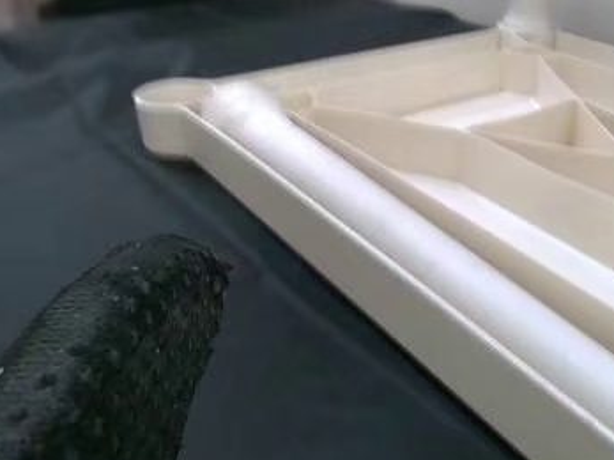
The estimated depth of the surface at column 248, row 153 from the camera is 372mm.
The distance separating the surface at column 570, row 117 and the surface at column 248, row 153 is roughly 214mm.
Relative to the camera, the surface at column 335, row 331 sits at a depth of 293mm.
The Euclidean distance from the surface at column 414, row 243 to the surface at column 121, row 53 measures 469mm.
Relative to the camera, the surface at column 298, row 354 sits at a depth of 282mm.
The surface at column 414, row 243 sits 272mm from the camera.
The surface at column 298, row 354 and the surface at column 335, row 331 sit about 20mm from each other.
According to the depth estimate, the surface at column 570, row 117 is 443mm from the camera.
